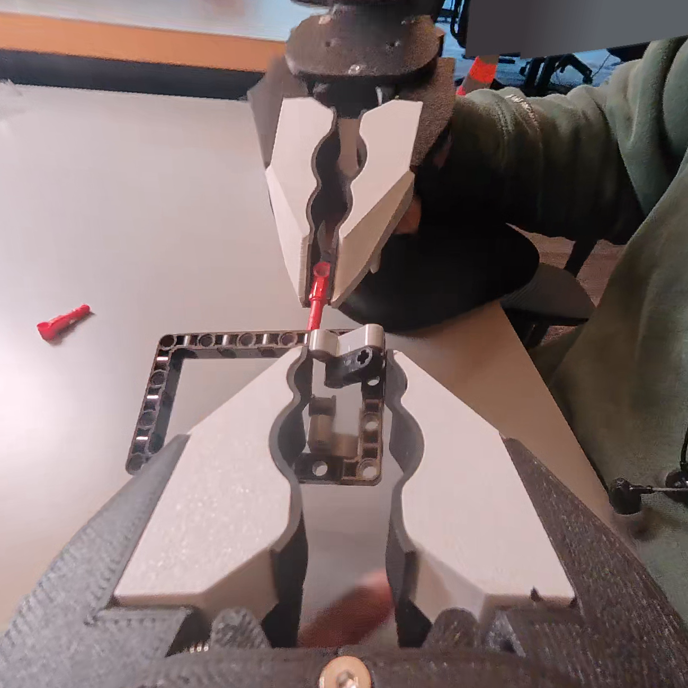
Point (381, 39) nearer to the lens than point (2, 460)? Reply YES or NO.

NO

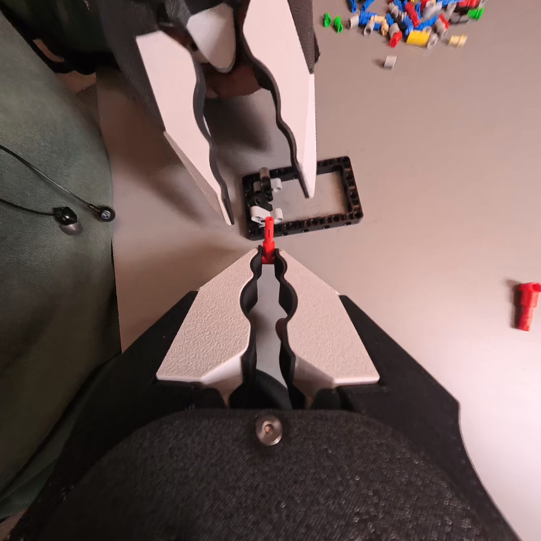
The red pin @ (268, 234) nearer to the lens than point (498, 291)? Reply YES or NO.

YES

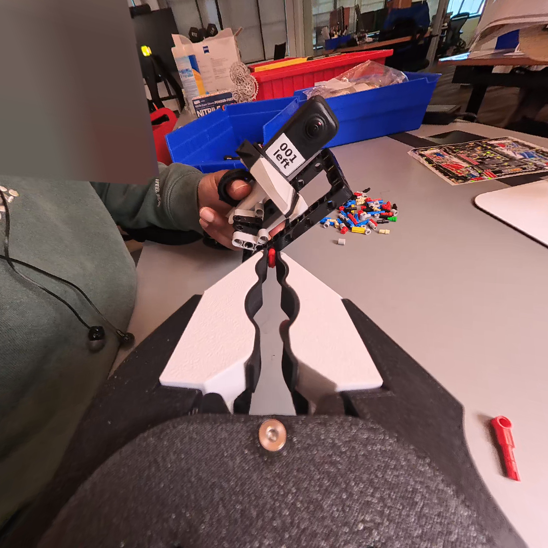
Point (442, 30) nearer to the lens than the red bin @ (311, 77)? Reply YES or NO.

NO

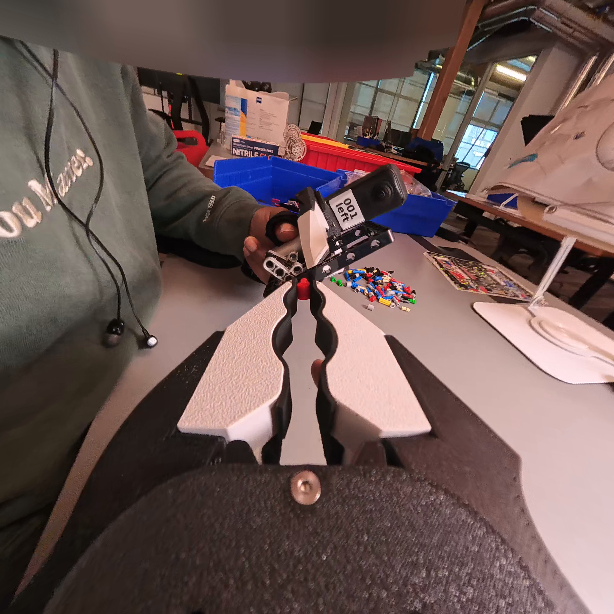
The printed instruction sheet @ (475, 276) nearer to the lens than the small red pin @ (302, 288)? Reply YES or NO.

NO

